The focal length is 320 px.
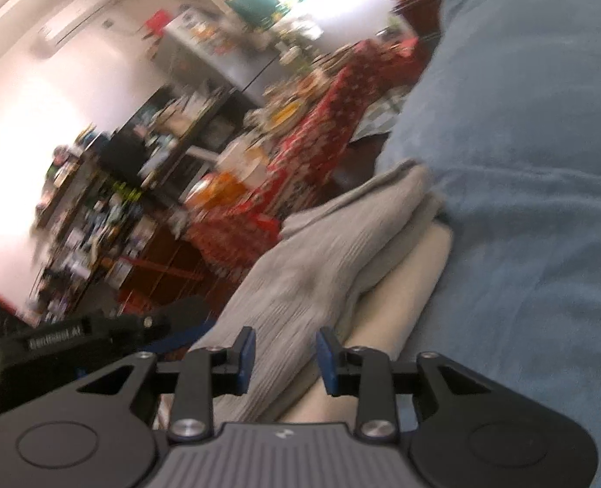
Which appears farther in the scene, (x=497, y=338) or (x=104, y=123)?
(x=104, y=123)

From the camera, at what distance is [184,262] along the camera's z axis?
2.777m

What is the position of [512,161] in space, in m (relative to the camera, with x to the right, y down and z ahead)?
(0.224, -0.089, 0.280)

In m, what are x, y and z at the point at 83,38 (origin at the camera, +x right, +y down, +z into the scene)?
(-2.358, -2.329, 2.409)

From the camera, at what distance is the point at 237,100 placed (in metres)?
2.796

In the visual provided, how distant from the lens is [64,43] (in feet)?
7.493

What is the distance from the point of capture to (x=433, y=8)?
1312 millimetres

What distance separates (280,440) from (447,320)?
0.667 feet

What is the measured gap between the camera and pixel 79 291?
8.007ft

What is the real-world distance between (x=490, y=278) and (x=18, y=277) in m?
3.609

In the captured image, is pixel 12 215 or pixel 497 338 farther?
pixel 12 215

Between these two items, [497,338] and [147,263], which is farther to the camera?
[147,263]

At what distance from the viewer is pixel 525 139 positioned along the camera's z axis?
279mm

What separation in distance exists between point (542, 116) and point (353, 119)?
109.7 cm

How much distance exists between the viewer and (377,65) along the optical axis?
1346 millimetres

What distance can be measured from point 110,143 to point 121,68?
101.9 centimetres

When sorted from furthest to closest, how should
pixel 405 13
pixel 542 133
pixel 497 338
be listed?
1. pixel 405 13
2. pixel 542 133
3. pixel 497 338

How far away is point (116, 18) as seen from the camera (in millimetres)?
2563

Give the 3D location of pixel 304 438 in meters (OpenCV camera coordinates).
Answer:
(0.001, 0.043, 0.062)

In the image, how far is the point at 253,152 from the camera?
43.18 inches

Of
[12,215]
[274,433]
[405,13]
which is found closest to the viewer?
[274,433]

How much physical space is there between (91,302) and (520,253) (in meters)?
3.255

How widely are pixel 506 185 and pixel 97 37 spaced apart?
4.001m
